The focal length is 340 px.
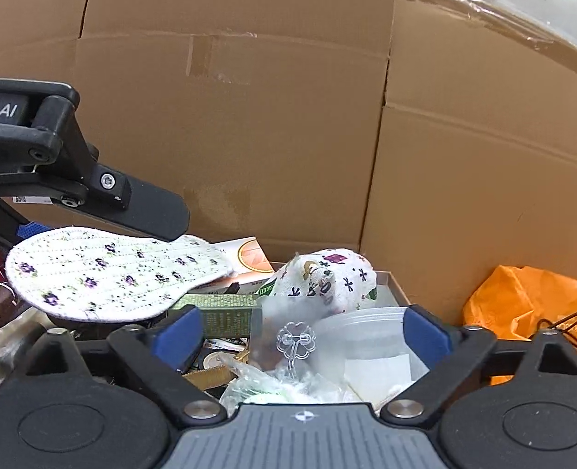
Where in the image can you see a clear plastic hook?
(294, 340)

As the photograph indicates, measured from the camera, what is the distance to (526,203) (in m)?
0.374

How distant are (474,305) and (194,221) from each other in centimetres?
35.8

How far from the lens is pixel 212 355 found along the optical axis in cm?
18.5

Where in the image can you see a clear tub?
(367,342)

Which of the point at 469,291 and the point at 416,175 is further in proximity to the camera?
the point at 469,291

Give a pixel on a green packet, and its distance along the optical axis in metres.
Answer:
(221, 317), 0.206 metres

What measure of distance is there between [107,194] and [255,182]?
0.834 ft

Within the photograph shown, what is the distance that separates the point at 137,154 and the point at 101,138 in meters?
0.047

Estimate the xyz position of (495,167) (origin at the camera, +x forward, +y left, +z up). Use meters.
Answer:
(0.359, -0.251, 0.081)

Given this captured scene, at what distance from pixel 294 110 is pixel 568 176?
15.53 inches

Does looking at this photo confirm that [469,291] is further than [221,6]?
Yes

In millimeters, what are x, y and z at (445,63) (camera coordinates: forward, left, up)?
(321, -173, 191)

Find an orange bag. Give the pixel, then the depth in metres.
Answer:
(539,309), 0.350 metres

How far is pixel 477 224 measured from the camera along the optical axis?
380 mm

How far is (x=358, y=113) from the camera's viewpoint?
1.106 feet

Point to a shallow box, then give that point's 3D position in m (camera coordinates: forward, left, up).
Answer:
(395,284), at (0.330, -0.106, -0.050)

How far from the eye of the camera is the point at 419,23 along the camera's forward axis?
1.008 ft

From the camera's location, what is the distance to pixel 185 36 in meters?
0.295

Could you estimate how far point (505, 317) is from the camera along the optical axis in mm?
338

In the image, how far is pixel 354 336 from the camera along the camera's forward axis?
7.53 inches

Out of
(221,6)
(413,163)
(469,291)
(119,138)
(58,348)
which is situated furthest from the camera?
(469,291)
